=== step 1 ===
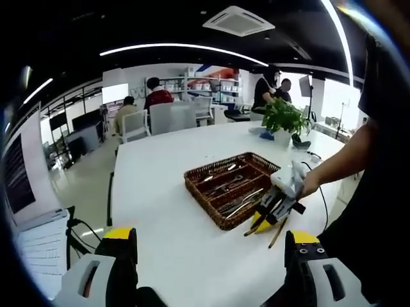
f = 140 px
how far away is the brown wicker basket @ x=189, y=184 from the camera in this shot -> about 431 millimetres
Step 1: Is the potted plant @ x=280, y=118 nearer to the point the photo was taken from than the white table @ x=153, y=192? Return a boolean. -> false
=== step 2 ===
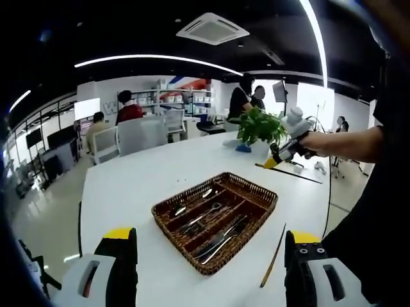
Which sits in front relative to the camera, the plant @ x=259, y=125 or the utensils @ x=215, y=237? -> the utensils
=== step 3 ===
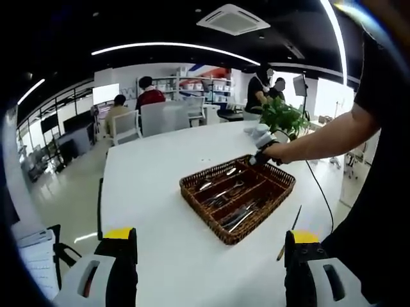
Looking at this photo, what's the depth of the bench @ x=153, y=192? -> about 431 millimetres
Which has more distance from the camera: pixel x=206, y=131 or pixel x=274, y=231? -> pixel x=206, y=131
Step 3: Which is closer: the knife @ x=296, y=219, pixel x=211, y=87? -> the knife @ x=296, y=219
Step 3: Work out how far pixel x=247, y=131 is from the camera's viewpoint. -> about 1092 millimetres
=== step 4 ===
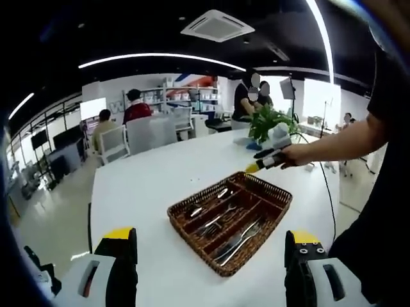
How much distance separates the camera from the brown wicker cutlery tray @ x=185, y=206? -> about 417 millimetres
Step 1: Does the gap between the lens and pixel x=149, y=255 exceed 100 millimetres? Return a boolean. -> true
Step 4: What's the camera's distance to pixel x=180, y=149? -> about 940 millimetres
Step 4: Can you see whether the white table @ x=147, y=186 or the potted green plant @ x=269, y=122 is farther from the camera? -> the potted green plant
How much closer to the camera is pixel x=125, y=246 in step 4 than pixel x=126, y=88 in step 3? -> 3167 millimetres
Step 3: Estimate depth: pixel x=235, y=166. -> about 548 millimetres
